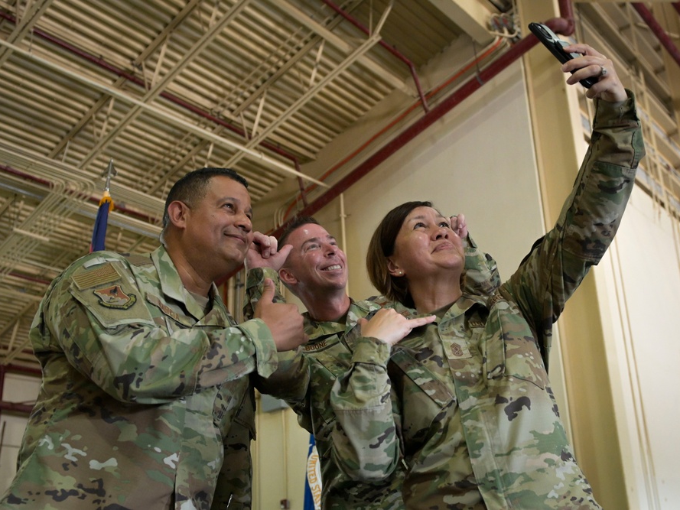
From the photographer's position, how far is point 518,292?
2067mm

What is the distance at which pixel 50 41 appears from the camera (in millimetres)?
6065

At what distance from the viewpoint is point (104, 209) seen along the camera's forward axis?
19.2ft

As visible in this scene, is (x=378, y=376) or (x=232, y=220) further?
(x=232, y=220)

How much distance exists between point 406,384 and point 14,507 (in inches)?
40.1

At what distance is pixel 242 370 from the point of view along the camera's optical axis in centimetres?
186

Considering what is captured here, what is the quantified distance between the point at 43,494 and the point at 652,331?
5.11m

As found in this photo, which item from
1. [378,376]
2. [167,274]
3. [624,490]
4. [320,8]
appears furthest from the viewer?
[320,8]

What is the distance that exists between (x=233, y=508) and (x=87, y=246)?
742 centimetres

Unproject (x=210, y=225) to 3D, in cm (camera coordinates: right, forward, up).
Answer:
(-40, 229, 9)

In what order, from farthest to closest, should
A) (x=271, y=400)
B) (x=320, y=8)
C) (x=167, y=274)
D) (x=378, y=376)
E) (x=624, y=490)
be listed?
(x=271, y=400) > (x=320, y=8) > (x=624, y=490) > (x=167, y=274) > (x=378, y=376)

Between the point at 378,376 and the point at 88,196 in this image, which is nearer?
the point at 378,376

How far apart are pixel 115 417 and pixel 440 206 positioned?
468cm

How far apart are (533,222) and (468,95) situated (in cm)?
147

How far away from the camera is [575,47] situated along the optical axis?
5.88ft

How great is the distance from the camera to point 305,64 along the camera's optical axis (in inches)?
266

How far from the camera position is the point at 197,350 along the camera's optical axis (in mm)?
1816

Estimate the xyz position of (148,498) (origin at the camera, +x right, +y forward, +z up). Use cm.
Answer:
(-48, 184, -61)

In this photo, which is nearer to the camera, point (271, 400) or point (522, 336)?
point (522, 336)

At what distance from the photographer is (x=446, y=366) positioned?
2.01m

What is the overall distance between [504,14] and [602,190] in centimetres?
483

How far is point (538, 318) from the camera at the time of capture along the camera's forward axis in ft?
6.70

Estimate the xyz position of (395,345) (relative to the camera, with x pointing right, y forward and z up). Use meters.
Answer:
(0.16, 2.12, -0.26)
